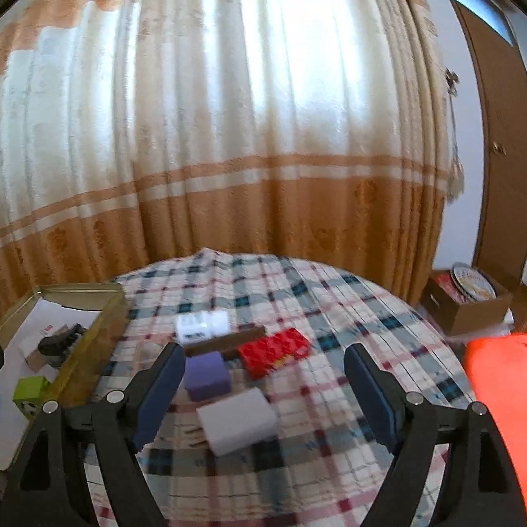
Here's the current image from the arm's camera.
What's the end-to-end length of the red brick? [centimetres] No need to be exact.
Answer:
6cm.
Identify the one closer to the camera: the curtain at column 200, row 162 or the white block at column 235, row 420.
Answer:
The white block.
Which would the camera see as farther away: the brown bar or the purple block at column 206, row 375?
Answer:
The brown bar.
Could you check which is nearer to the camera, the round tin or the white bottle?
Answer:
The white bottle.
I'd like the distance from the camera to the red brick. [centimetres] No need to be exact.
Answer:
22cm.
How far is it from the purple block at column 206, row 375 over to the round tin at column 468, row 292? [centimetres] No need to be exact.
Answer:
95cm.
